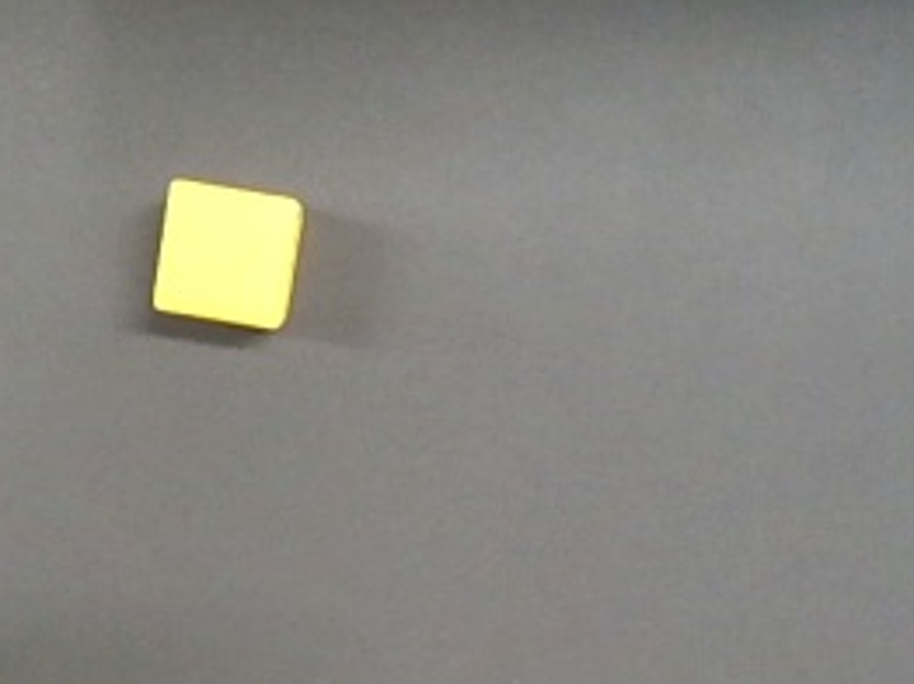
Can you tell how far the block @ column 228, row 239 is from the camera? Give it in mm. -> 513
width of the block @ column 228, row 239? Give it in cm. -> 5
